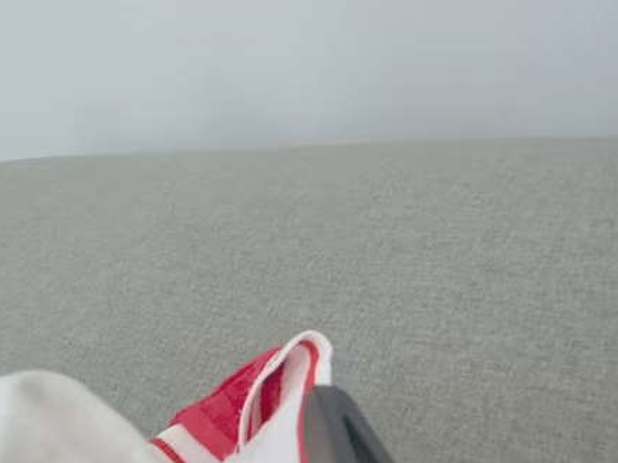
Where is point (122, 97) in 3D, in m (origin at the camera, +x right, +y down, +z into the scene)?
(-0.191, -0.138, 0.725)

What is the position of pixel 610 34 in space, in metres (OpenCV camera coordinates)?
(0.194, -0.125, 0.526)

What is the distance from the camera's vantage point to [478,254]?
1.016 feet

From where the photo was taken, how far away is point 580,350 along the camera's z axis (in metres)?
0.252

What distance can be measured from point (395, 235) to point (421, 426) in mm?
117

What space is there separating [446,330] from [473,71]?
1.134 ft

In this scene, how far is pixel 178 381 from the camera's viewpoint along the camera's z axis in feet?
0.916

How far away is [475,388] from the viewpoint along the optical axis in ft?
0.806

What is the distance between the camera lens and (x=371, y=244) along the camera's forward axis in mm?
332

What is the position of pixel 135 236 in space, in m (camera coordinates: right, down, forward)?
(-0.099, 0.002, 0.396)

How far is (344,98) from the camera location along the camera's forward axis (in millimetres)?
628

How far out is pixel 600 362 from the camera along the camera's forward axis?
0.246 meters

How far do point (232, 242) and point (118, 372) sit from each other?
0.099 meters

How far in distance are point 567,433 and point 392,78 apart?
1.377ft

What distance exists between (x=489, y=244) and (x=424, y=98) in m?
0.308

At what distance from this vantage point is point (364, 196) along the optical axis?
1.233 ft

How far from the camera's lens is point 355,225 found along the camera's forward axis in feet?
1.154
